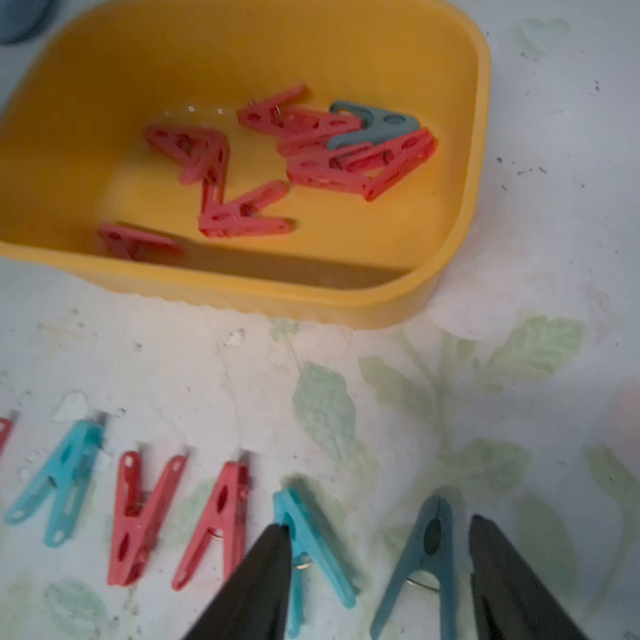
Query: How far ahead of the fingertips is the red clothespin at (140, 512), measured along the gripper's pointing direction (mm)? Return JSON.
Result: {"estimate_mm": 60}
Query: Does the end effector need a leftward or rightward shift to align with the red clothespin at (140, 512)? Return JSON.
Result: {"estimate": "left"}
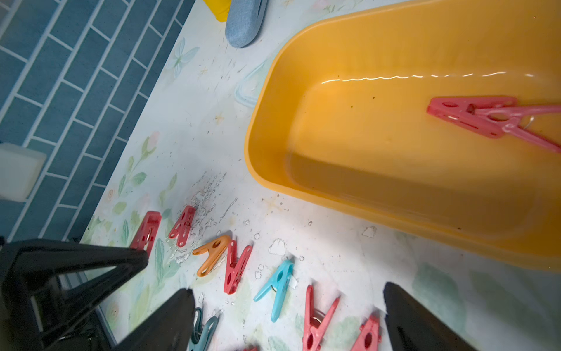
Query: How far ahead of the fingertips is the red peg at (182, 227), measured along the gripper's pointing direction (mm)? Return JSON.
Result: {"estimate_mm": 172}
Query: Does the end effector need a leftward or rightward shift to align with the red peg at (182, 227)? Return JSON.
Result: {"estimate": "left"}
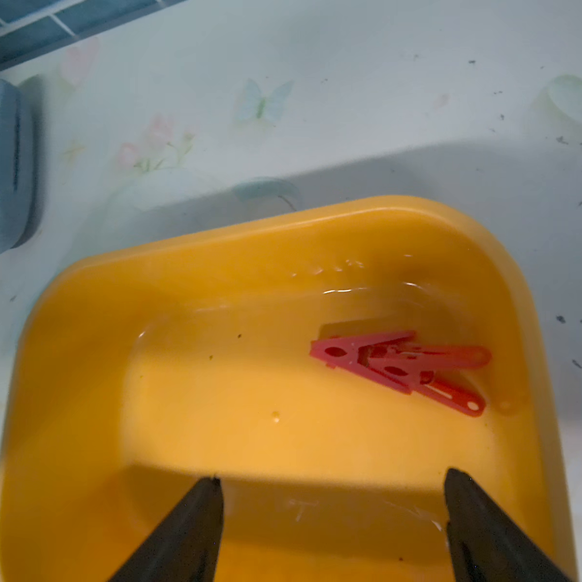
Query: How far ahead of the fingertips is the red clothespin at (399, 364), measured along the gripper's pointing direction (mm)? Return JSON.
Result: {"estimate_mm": 69}
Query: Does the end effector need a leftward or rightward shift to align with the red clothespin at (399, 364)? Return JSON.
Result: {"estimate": "right"}
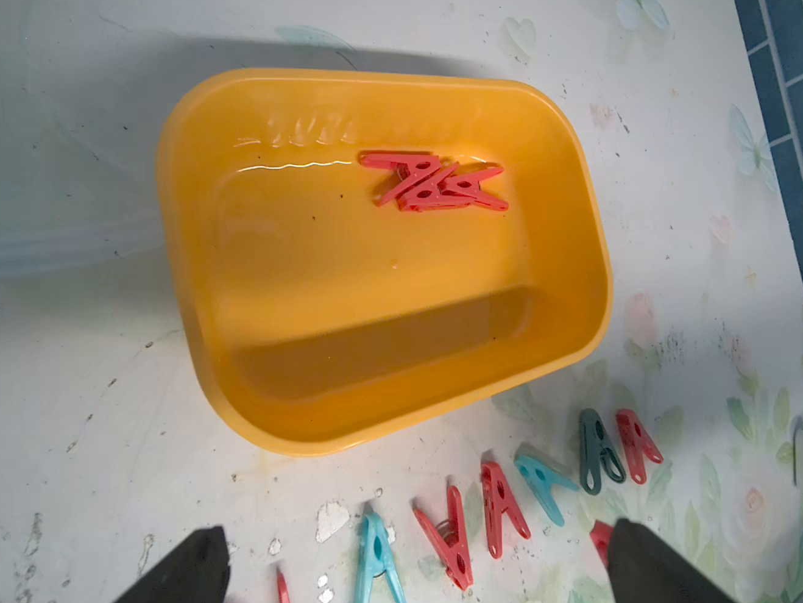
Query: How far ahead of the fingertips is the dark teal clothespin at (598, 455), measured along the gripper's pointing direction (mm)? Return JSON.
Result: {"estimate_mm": 166}
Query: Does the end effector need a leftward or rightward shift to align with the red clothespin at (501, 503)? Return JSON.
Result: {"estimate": "right"}
